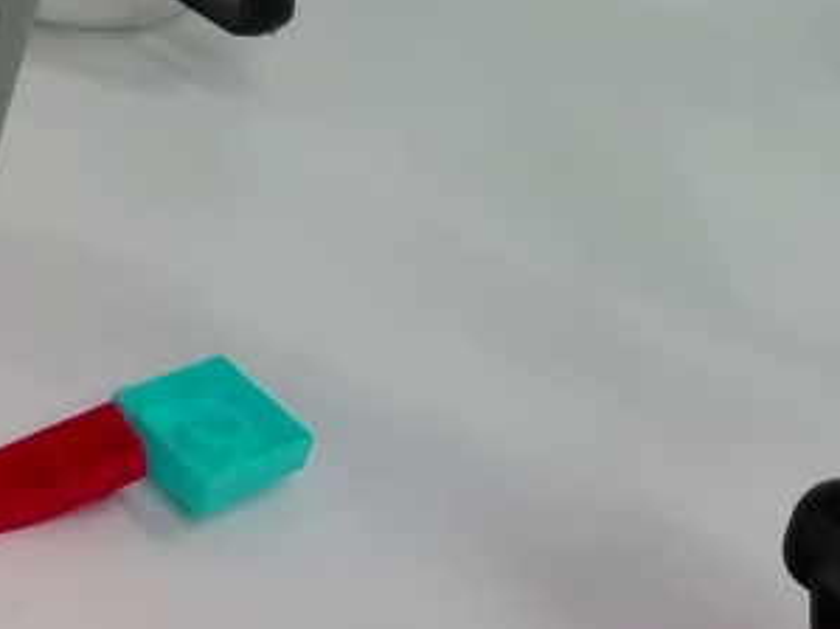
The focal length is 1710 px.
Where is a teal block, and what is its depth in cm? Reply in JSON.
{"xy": [217, 433], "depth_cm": 36.2}
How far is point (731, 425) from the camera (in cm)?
45.1
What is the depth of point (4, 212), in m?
0.432
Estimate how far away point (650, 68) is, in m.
0.654
